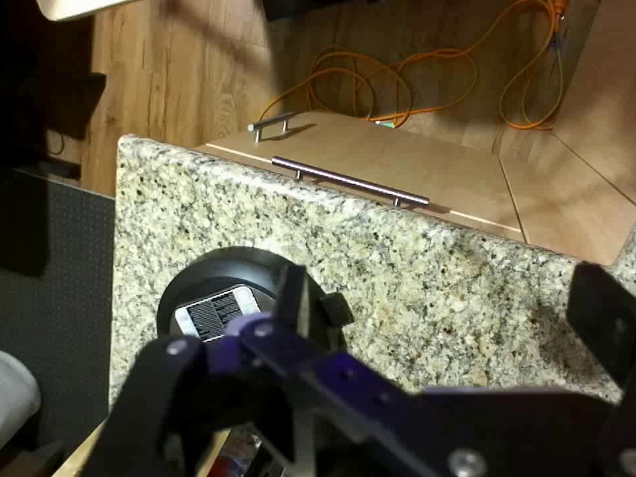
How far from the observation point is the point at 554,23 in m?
1.13

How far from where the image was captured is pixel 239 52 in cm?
136.7

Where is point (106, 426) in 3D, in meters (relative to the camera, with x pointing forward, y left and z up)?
(0.089, 0.037, -0.033)

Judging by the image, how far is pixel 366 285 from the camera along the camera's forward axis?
53.7 centimetres

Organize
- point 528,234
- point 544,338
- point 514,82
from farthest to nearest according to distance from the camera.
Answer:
point 514,82
point 528,234
point 544,338

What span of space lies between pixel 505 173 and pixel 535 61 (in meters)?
0.40

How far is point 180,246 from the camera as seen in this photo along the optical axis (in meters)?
0.59

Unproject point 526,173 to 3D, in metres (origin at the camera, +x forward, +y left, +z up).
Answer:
(1.024, -0.451, 0.140)

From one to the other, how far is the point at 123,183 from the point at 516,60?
3.330 ft

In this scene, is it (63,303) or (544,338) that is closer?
(544,338)

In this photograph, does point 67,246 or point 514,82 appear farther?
point 67,246

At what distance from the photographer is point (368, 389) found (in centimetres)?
8.8

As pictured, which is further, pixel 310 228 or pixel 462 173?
pixel 462 173

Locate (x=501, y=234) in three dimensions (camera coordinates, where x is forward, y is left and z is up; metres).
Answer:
(0.583, -0.225, 0.005)

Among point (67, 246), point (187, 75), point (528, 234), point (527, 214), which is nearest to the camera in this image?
point (528, 234)

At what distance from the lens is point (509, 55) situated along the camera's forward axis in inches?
46.71

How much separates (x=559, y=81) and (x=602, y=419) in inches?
50.58

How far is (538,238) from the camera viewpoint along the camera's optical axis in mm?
592

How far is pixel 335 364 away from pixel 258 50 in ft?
4.52

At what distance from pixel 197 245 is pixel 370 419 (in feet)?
1.72

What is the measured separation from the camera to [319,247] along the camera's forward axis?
1.768 ft

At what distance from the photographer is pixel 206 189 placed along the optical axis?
55.7cm

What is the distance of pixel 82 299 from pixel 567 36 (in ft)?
5.62
